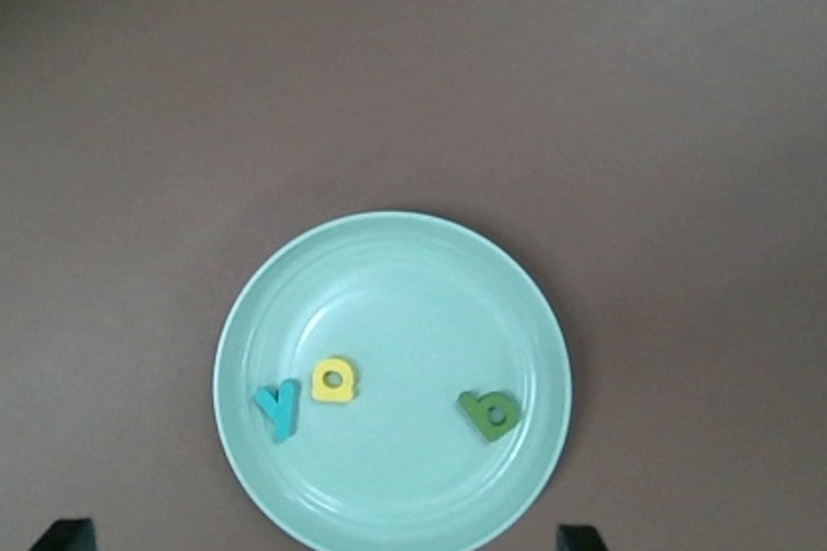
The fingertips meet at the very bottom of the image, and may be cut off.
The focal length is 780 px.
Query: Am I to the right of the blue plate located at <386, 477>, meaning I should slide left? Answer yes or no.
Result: no
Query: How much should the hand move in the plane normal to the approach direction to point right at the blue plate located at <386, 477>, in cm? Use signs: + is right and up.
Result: 1.5, -10.1
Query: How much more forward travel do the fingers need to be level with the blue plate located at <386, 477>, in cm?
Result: 28.0
